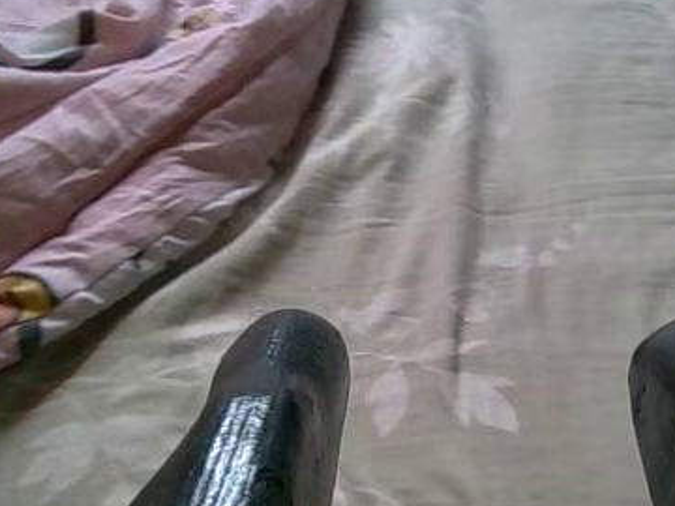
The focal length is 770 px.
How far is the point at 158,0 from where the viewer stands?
54.5cm

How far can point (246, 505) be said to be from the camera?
61mm

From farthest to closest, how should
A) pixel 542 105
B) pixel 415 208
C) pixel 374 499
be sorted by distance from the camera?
pixel 542 105 → pixel 415 208 → pixel 374 499

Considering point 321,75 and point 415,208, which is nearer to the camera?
point 415,208

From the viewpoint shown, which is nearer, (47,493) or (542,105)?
(47,493)

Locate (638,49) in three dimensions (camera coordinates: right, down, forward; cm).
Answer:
(21.4, -14.6, 53.0)

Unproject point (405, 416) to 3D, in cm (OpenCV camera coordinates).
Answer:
(3.0, 7.4, 33.4)

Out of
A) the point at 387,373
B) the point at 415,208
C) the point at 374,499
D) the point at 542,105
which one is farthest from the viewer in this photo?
the point at 542,105

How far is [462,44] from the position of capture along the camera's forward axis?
0.55 metres

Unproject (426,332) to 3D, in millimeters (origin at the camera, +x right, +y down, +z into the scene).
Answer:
(43, 39, 368)

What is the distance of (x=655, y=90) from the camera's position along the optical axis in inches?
19.47

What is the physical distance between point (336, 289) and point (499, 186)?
12.0 centimetres

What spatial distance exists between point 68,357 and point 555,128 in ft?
1.03

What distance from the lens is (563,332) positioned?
0.36m

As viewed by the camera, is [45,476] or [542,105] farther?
[542,105]

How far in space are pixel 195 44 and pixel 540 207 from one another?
0.23 m

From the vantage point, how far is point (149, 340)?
38.3 centimetres

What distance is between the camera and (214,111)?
17.97 inches

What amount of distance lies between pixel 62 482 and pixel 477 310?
8.04 inches

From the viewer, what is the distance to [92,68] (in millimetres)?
485

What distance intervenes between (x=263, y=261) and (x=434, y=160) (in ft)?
0.41

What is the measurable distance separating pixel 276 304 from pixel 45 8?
1.123 feet

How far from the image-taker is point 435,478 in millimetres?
309
